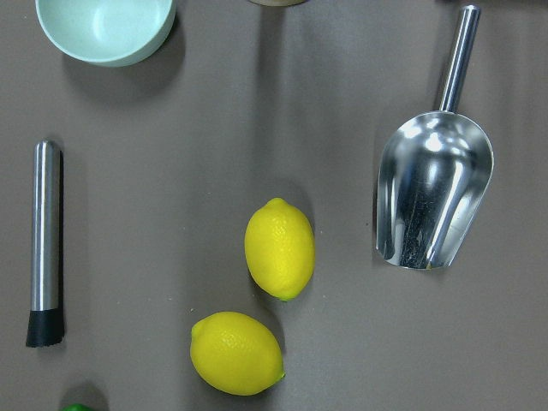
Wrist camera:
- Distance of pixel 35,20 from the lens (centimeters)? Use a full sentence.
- The distance between the lens and pixel 35,20 is 43.4 cm.
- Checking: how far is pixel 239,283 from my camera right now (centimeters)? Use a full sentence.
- The distance between the lens and pixel 239,283 is 40.0 cm.
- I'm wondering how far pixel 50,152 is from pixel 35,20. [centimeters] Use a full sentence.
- The actual distance between pixel 35,20 and pixel 50,152 is close to 15.6 cm.
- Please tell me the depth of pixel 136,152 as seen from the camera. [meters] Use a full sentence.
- From where the picture was taken, pixel 136,152 is about 0.416 m away.
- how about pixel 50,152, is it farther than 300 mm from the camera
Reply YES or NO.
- YES.
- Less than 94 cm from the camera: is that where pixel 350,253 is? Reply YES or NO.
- YES.
